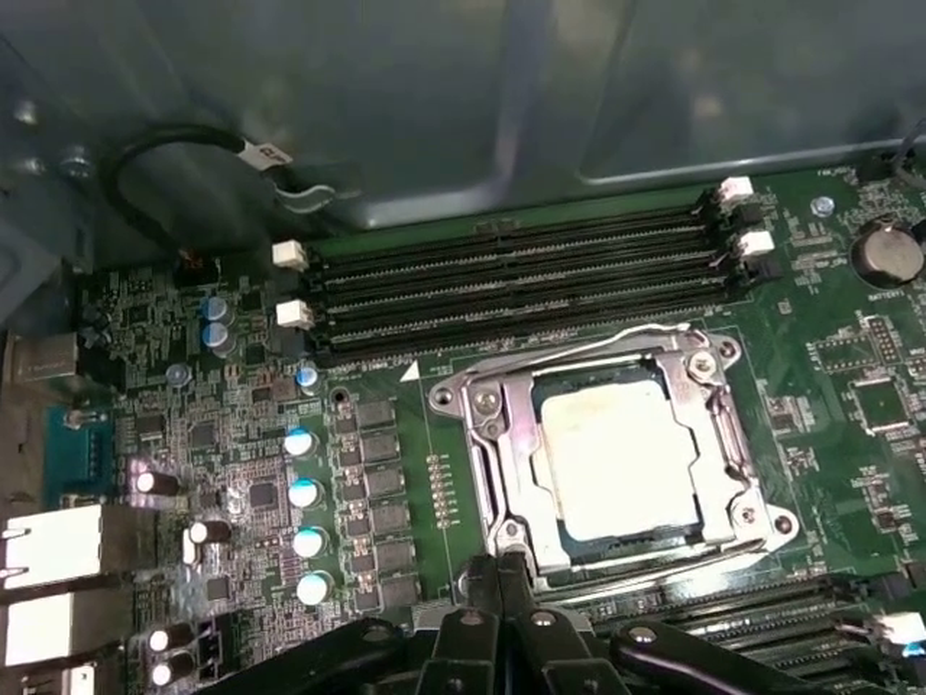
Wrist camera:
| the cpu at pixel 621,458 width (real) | 4.5 cm |
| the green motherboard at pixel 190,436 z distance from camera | 17.8 cm |
